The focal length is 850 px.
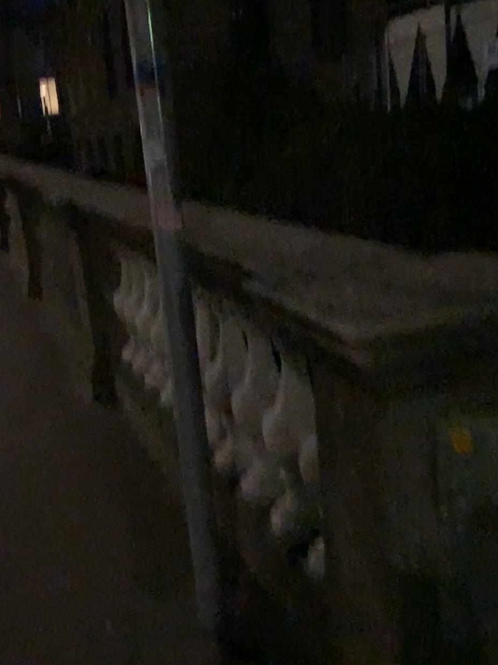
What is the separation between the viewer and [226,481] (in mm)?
2827

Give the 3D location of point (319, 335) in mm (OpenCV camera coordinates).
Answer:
(131, 7, 1614)

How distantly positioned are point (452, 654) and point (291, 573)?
0.75 meters

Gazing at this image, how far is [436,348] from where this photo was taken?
1437mm

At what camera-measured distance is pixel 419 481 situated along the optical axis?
1.49 m

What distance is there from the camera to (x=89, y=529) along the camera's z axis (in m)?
2.95

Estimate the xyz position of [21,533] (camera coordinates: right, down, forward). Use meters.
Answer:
(-0.81, 0.71, 2.96)

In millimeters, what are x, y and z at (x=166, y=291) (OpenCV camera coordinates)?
(-197, -97, 2029)

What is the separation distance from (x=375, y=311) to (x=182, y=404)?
88 centimetres

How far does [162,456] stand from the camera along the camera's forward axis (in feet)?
11.7

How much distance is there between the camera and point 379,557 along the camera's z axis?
5.28 feet

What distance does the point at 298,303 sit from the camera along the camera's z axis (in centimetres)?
143

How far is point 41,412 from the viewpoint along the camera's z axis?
421 centimetres

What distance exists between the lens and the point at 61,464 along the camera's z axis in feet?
11.6
